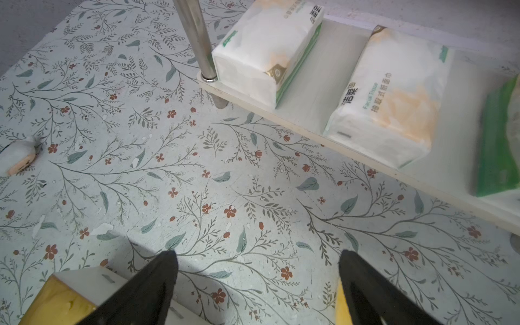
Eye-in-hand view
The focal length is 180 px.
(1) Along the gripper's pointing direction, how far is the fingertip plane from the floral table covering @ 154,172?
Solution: ~190 mm
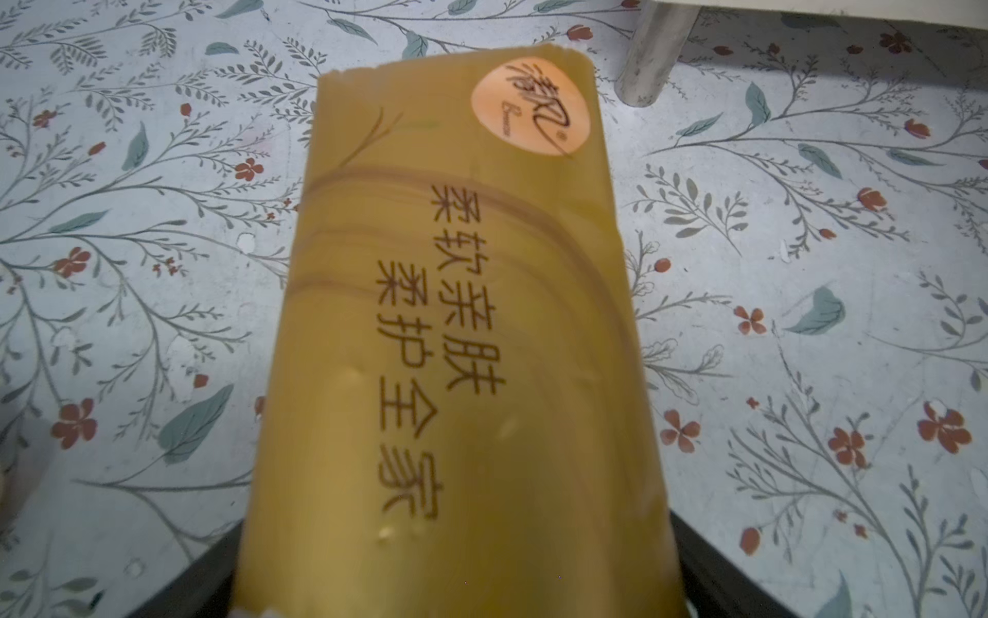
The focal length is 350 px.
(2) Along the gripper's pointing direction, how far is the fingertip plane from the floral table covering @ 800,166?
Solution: ~110 mm
